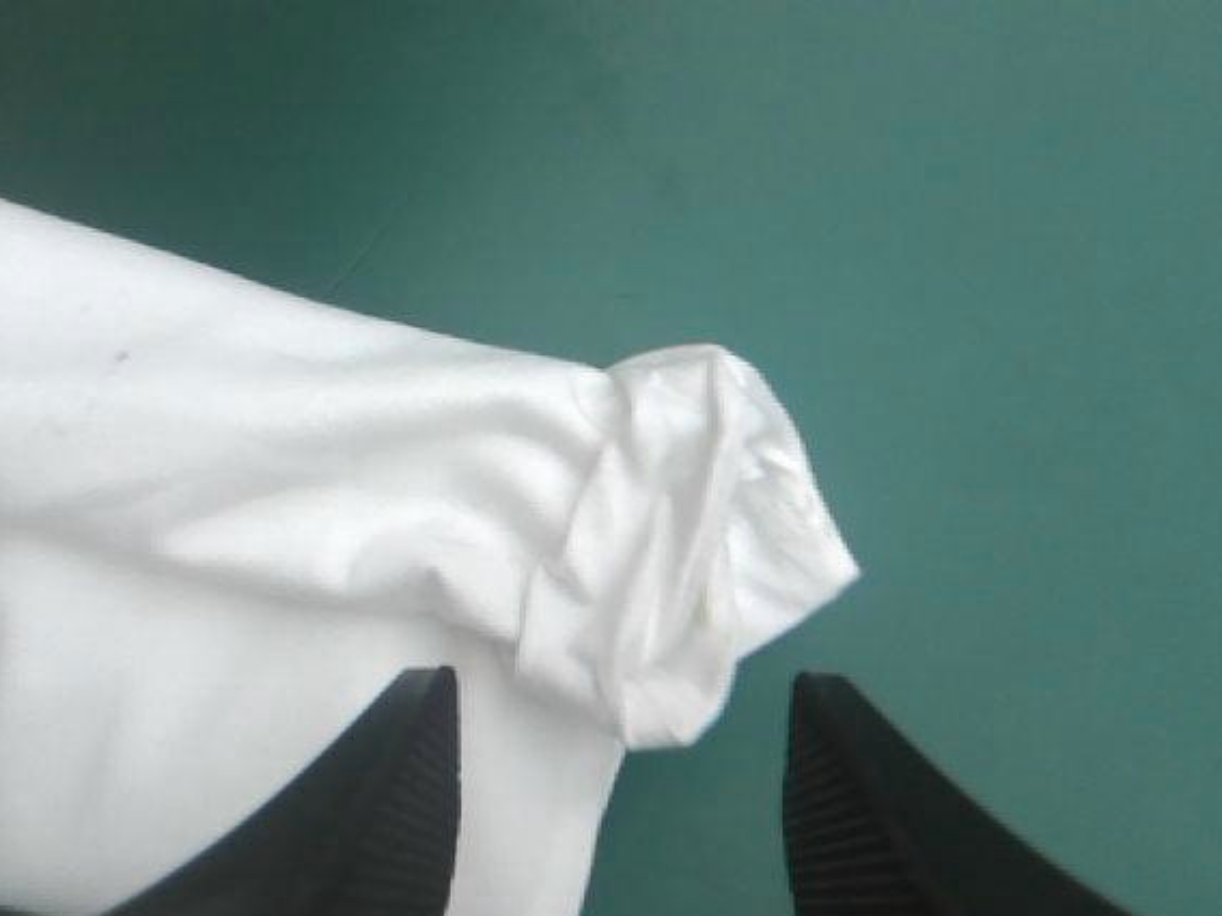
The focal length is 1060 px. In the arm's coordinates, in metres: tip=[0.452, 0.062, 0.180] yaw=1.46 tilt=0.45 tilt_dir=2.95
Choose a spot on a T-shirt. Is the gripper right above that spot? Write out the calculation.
T-shirt: pixel (682, 559)
Where the gripper would land: (603, 686)
Offset right in the image ≈ 0.013 m
Offset up in the image ≈ 0.022 m
Image right, in the arm's axes = (cos(yaw), sin(yaw)) = (cos(1.46), sin(1.46)) = (0.111, 0.994)
Image up, in the arm's axes = (-sin(yaw), cos(yaw)) = (-0.994, 0.111)
Move = offset right × image right + offset up × image up = 0.013 × (0.111, 0.994) + 0.022 × (-0.994, 0.111) = (-0.020, 0.015) m
Target = tip + move = (0.452, 0.062) + (-0.020, 0.015) = (0.432, 0.077) m
Length of the move = √((-0.020)² + 0.015²) = 0.025 m
Lined up (within 0.02 m)? 0.025 ≥ 0.02, so no
